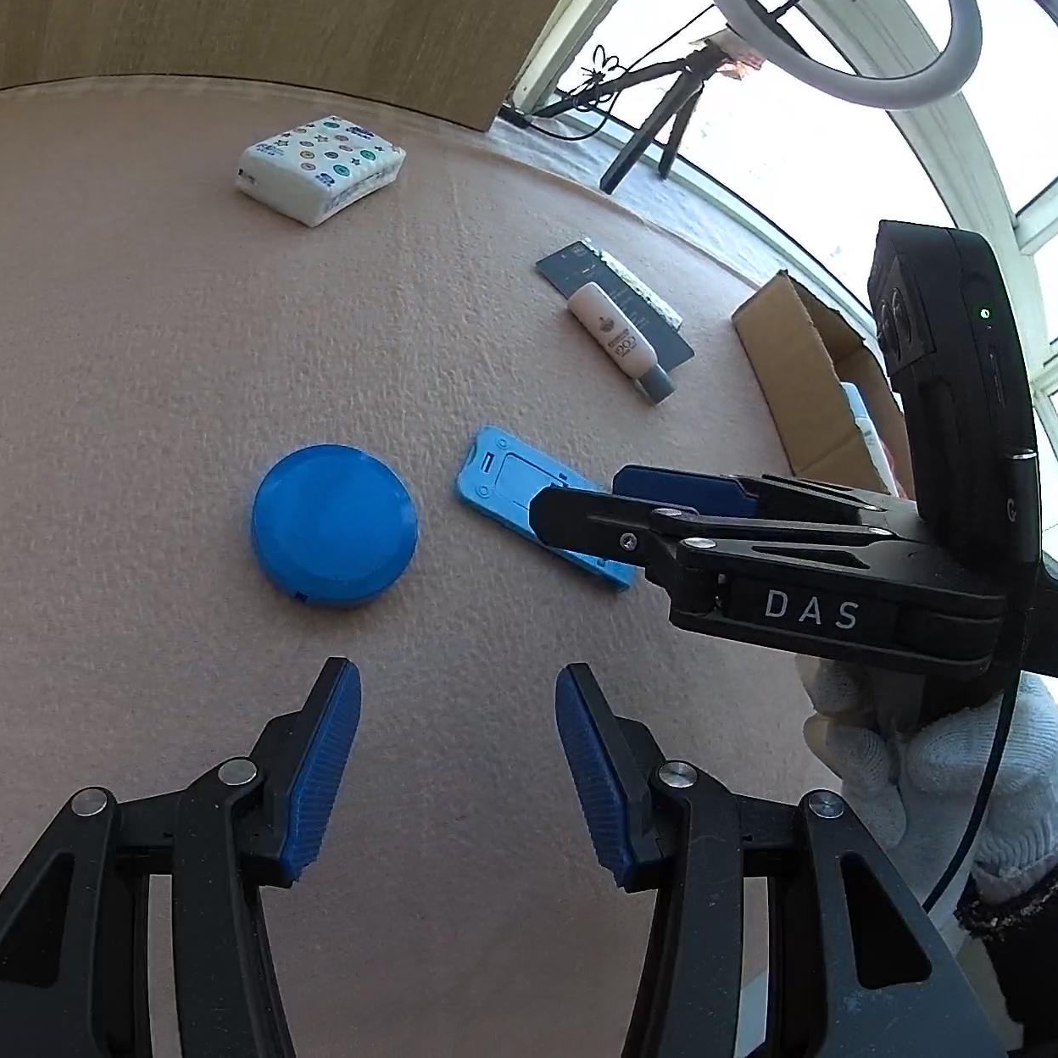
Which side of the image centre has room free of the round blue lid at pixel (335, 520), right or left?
right

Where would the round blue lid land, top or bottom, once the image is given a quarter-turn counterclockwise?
bottom

